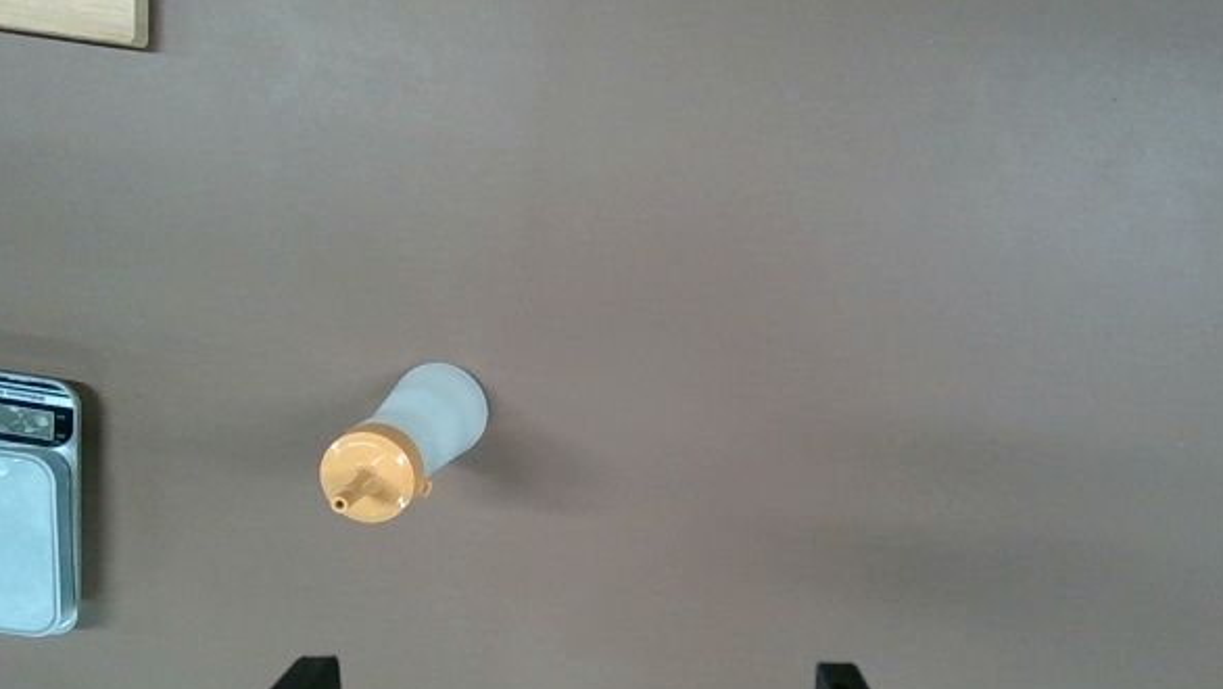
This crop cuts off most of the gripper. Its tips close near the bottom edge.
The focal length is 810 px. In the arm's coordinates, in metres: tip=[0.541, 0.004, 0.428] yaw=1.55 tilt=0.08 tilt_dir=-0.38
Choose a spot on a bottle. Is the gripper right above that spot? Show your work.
Bottle: pixel (378, 464)
Where the gripper would land: (632, 355)
Error right in the image ≈ -0.134 m
Error up in the image ≈ -0.033 m
Image right, in the arm's axes = (cos(yaw), sin(yaw)) = (cos(1.55), sin(1.55)) = (0.021, 1.000)
Image up, in the arm's axes = (-sin(yaw), cos(yaw)) = (-1.000, 0.021)
Move = error right * image right + error up * image up = -0.134 * (0.021, 1.000) + (-0.033) * (-1.000, 0.021) = (0.030, -0.135) m
New position = tip + move = (0.541, 0.004) + (0.030, -0.135) = (0.571, -0.131) m
Length of the move = sqrt(0.030^2 + (-0.135)^2) = 0.138 m
Lined up (within 0.02 m)? 0.138 >= 0.02, so no
